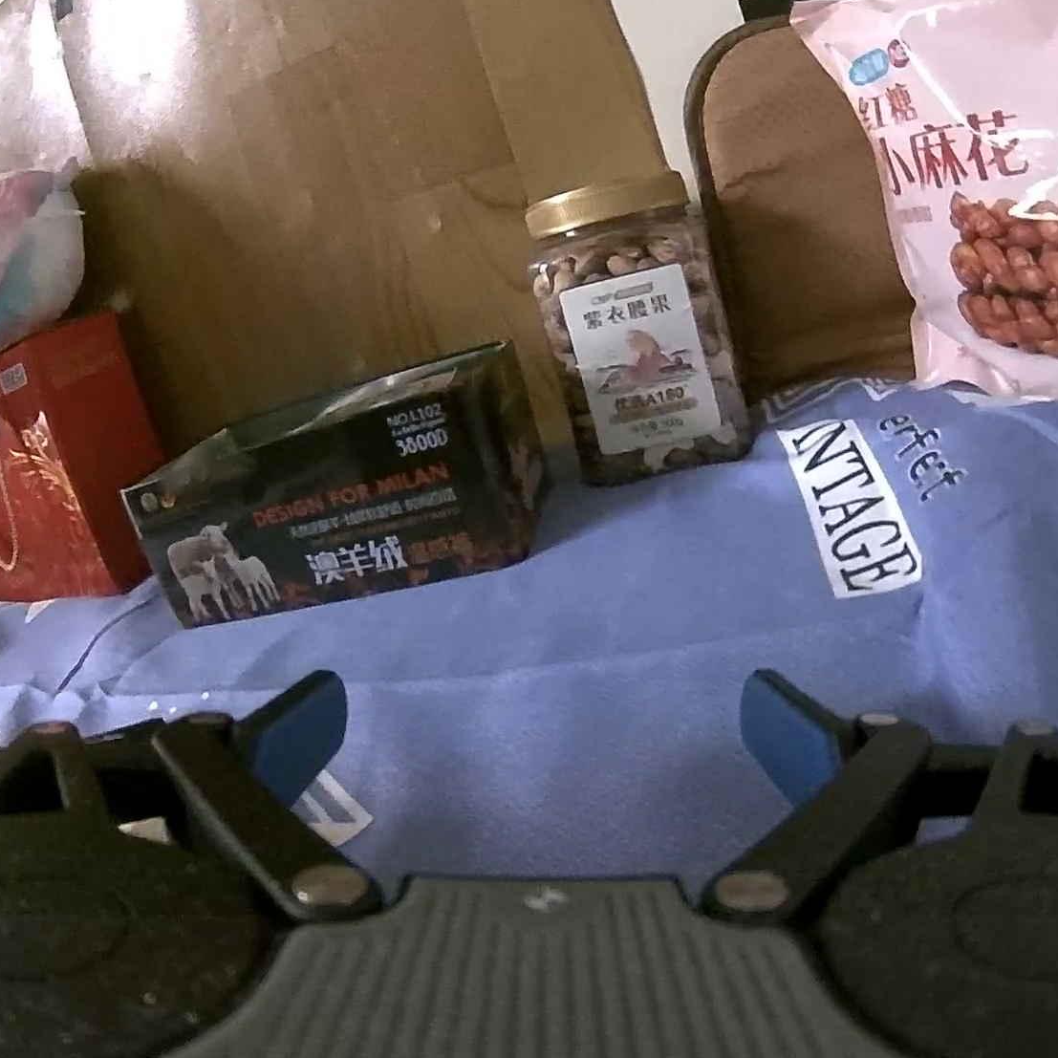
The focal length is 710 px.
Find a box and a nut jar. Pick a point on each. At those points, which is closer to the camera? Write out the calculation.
Box: at (407, 478), depth ≈ 30.0 cm
Nut jar: at (625, 288), depth ≈ 33.0 cm
Depths: 30.0 < 33.0
Closer: box
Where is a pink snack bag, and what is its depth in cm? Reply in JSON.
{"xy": [1013, 94], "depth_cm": 22.2}
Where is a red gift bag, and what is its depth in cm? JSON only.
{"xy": [35, 507], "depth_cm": 42.8}
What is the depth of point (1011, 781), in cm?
6.6
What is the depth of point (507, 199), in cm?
41.4
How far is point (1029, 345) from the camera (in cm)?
27.6
